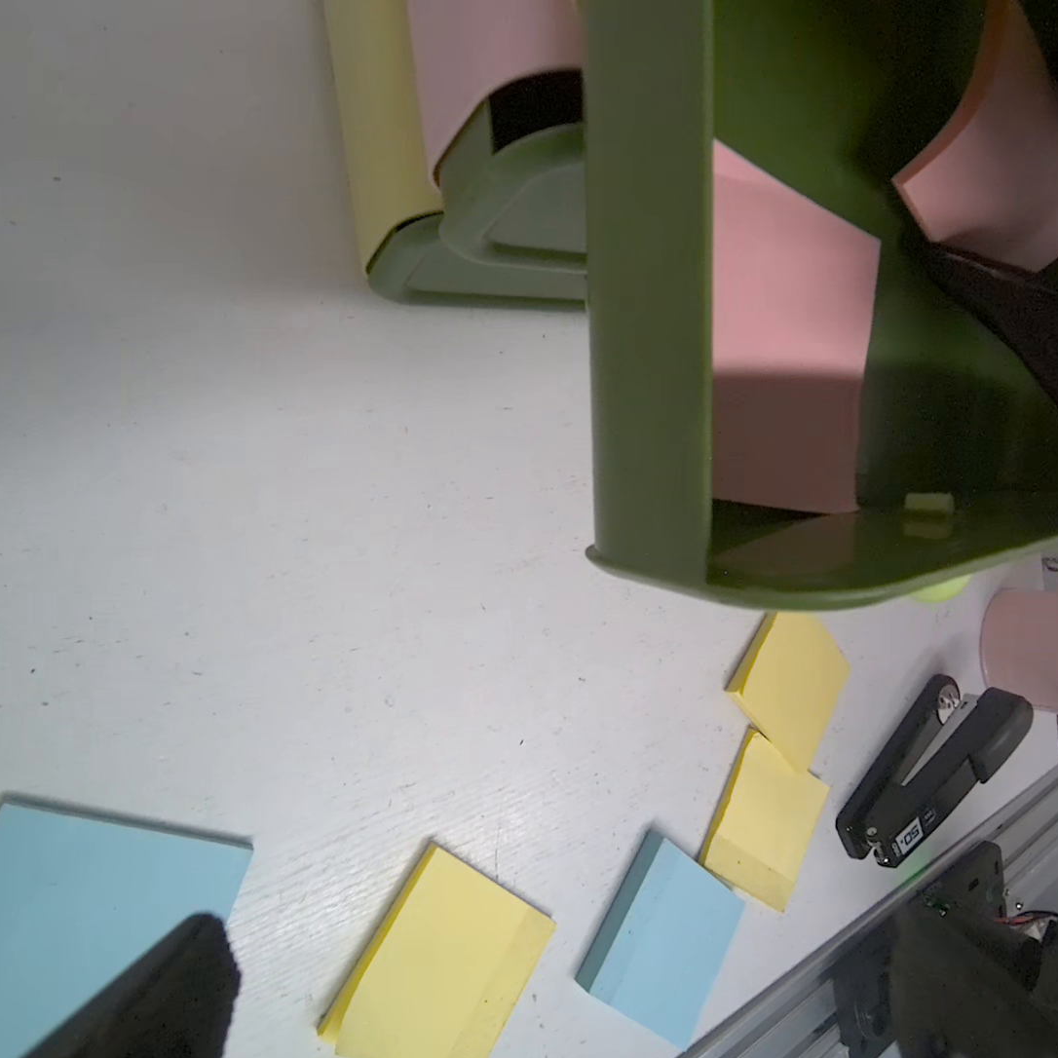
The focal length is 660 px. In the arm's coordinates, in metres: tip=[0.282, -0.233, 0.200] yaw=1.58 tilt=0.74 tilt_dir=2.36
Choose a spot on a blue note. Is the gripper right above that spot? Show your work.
Blue note: at (662, 939)
Where the gripper would land: (312, 728)
Error right in the image ≈ 0.168 m
Error up in the image ≈ -0.118 m
Image right, in the arm's axes = (cos(yaw), sin(yaw)) = (cos(1.58), sin(1.58)) = (-0.009, 1.000)
Image up, in the arm's axes = (-sin(yaw), cos(yaw)) = (-1.000, -0.009)
Move = error right × image right + error up × image up = 0.168 × (-0.009, 1.000) + (-0.118) × (-1.000, -0.009) = (0.116, 0.169) m
New position = tip + move = (0.282, -0.233) + (0.116, 0.169) = (0.398, -0.064) m
Distance to move = √(0.116² + 0.169²) = 0.205 m
Lined up (within 0.02 m)? 0.205 ≥ 0.02, so no
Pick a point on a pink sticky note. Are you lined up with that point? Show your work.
Pink sticky note: at (1007, 184)
Where the gripper would land: (312, 728)
Error right in the image ≈ 0.140 m
Error up in the image ≈ 0.151 m
Image right, in the arm's axes = (cos(yaw), sin(yaw)) = (cos(1.58), sin(1.58)) = (-0.009, 1.000)
Image up, in the arm's axes = (-sin(yaw), cos(yaw)) = (-1.000, -0.009)
Move = error right × image right + error up × image up = 0.140 × (-0.009, 1.000) + 0.151 × (-1.000, -0.009) = (-0.152, 0.139) m
New position = tip + move = (0.282, -0.233) + (-0.152, 0.139) = (0.130, -0.094) m
Distance to move = √((-0.152)² + 0.139²) = 0.206 m
Lined up (within 0.02 m)? 0.206 ≥ 0.02, so no
